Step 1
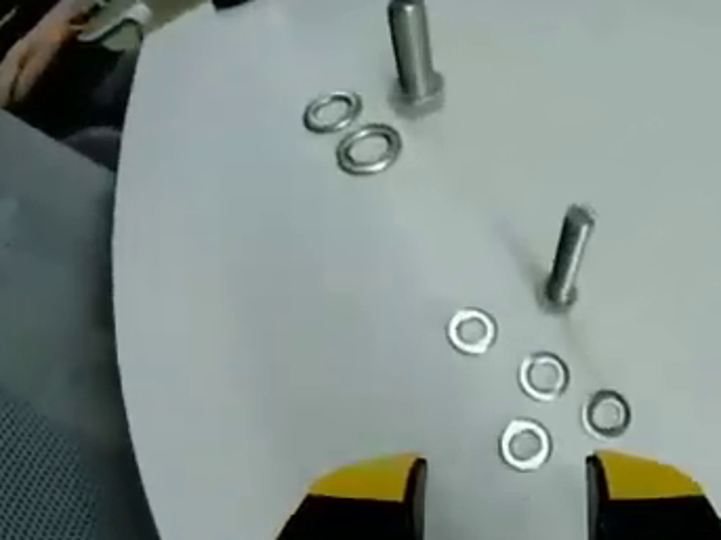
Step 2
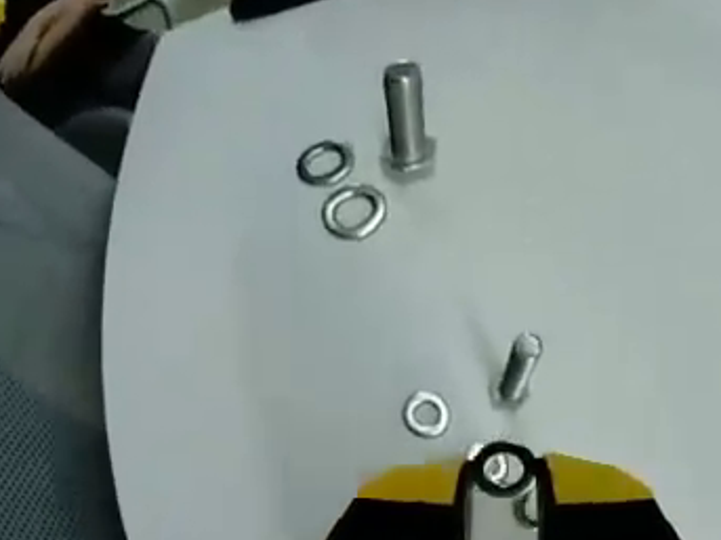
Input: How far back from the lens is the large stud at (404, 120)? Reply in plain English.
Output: About 21.9 cm.
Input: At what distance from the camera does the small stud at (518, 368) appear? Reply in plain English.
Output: Roughly 14.5 cm from the viewpoint.
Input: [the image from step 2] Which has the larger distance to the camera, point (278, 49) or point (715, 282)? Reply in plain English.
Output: It's point (278, 49).
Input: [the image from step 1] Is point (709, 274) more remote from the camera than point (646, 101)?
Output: No.
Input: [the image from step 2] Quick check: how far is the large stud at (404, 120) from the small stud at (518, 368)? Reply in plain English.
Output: Roughly 13.7 cm in a straight line.
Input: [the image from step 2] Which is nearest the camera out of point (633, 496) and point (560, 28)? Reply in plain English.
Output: Point (633, 496) is closer.
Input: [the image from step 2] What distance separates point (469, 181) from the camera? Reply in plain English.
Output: 24.4 cm or so.
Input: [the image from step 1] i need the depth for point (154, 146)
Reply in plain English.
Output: Approximately 29.9 cm.
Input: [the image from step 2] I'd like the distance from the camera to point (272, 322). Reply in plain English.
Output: Somewhere near 22.2 cm.
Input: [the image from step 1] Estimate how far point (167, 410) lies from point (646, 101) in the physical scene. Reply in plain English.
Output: That's roughly 30.6 cm.
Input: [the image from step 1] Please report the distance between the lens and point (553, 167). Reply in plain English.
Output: It's 19.9 cm away.
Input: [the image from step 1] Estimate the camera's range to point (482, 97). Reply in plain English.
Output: It's roughly 23.4 cm from the lens.
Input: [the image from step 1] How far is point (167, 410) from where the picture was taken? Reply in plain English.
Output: About 19.4 cm from the camera.
